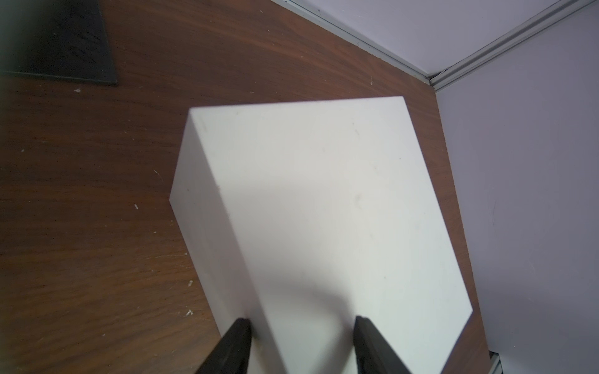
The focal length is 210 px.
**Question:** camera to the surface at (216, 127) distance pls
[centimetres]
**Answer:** 7.6 centimetres

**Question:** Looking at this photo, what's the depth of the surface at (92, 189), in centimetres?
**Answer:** 16.1 centimetres

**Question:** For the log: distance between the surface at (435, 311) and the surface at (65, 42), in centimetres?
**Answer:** 32.7 centimetres

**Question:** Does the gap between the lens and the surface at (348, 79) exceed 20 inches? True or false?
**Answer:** false

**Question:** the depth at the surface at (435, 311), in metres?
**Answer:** 0.133 metres

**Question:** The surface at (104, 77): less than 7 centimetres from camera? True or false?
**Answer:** false

